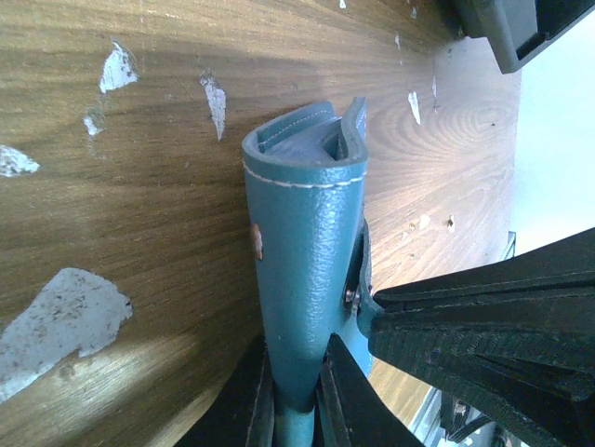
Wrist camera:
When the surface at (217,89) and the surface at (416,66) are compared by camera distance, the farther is the surface at (416,66).
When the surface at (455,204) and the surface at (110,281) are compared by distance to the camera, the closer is the surface at (110,281).
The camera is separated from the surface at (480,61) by 297 millimeters.
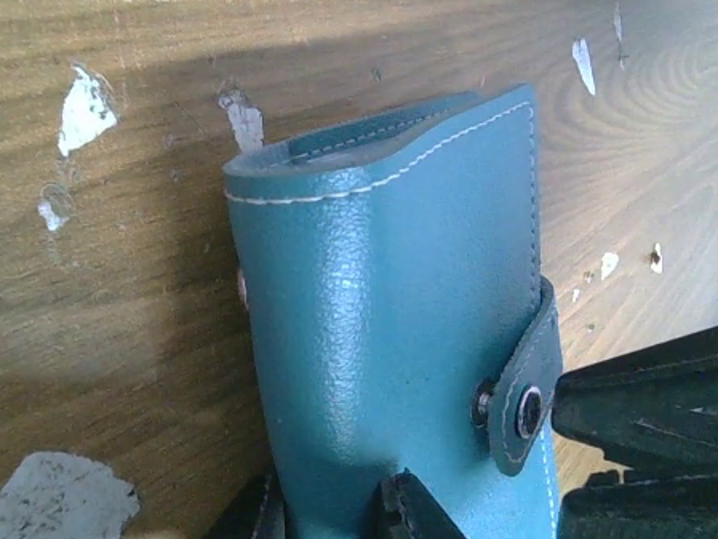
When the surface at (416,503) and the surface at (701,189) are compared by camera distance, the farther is the surface at (701,189).
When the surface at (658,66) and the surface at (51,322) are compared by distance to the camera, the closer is the surface at (51,322).
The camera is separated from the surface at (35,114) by 65 millimeters.
